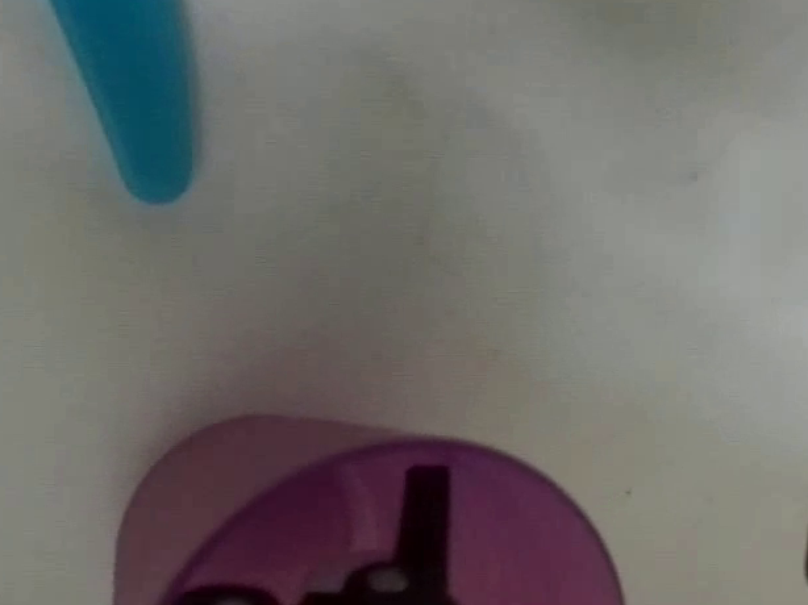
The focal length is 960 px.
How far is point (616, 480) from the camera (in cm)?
23.4
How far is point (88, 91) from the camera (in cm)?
16.3
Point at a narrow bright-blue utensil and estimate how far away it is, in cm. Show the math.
Position in the image: (133, 65)
Edges: (81, 77), (191, 31)
Apparent span = √((191 − 81)² + (77 − 31)²) = 119 px
Physical span ≈ 2.0 cm
Distance = focal length × physical span / apparent span = 960 × 2.0 / 119 = 16.1 cm
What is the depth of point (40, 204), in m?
0.170
